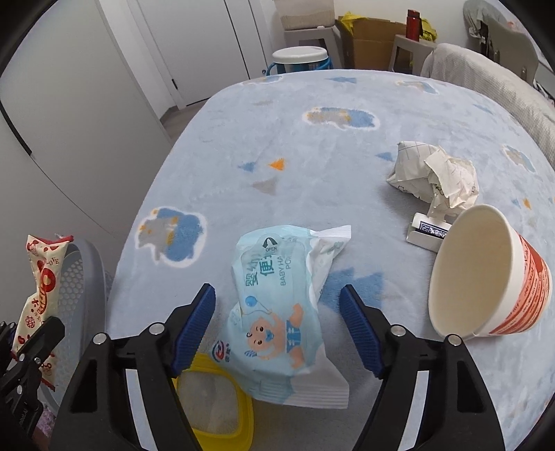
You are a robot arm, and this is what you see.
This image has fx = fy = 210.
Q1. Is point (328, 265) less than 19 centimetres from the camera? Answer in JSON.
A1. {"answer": true}

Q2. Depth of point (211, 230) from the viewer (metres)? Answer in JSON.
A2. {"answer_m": 0.167}

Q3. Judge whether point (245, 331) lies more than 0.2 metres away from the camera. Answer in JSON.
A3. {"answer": false}

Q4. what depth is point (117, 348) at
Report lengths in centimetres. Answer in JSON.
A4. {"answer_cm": 6.0}

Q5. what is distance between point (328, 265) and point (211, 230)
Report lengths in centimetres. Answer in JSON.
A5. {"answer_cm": 9.9}

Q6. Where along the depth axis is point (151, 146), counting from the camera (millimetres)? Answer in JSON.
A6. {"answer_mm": 703}

